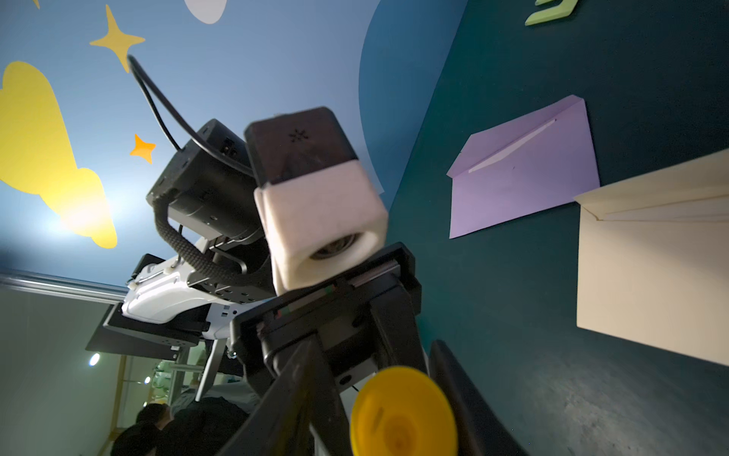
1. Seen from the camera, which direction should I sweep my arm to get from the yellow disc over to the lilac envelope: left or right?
right
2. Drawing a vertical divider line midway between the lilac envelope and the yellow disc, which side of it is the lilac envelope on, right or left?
right
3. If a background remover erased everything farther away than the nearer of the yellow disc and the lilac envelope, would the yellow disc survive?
yes
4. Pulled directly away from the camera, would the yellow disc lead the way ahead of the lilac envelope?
no
